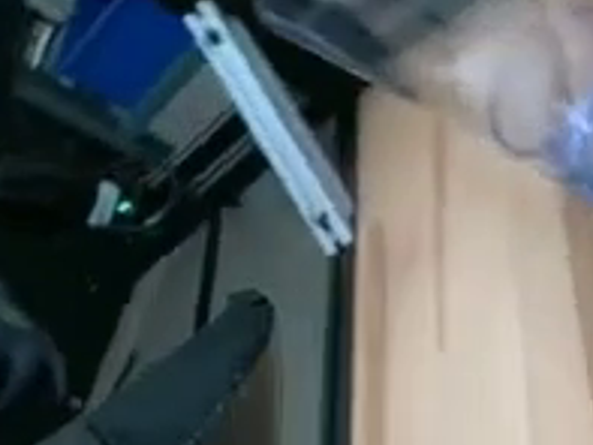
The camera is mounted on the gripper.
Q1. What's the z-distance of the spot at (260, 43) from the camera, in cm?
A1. The depth is 57.1 cm.

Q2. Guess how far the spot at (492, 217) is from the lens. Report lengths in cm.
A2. Roughly 43.4 cm from the viewpoint.

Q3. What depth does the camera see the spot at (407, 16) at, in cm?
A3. Roughly 31.1 cm.

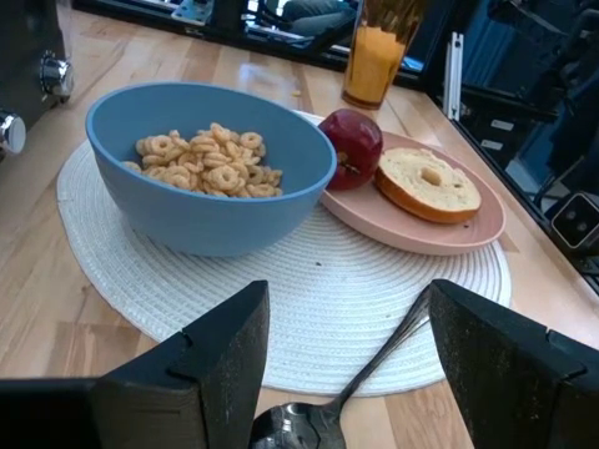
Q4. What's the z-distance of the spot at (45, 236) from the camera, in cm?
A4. The depth is 25.5 cm.

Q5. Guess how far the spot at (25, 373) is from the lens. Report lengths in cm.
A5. Roughly 18.8 cm from the viewpoint.

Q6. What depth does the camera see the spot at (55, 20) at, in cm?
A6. Roughly 33.5 cm.

